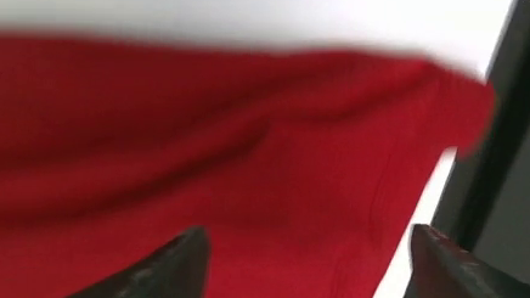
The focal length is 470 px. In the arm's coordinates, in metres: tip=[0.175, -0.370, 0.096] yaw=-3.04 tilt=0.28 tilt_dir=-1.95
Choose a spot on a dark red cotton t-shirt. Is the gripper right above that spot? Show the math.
Dark red cotton t-shirt: at (163, 164)
Where the gripper would land: (285, 109)
Offset right in the image ≈ -0.060 m
Offset up in the image ≈ -0.025 m
Image right, in the arm's axes = (cos(yaw), sin(yaw)) = (cos(-3.04), sin(-3.04)) = (-0.995, -0.101)
Image up, in the arm's axes = (-sin(yaw), cos(yaw)) = (0.101, -0.995)
Move = offset right · image right + offset up · image up = -0.060 · (-0.995, -0.101) + (-0.025) · (0.101, -0.995) = (0.057, 0.031) m
Goal = tip + move = (0.175, -0.370) + (0.057, 0.031) = (0.232, -0.339) m
Distance to move = √(0.057² + 0.031²) = 0.065 m
Lined up (within 0.02 m)? 0.065 ≥ 0.02, so no
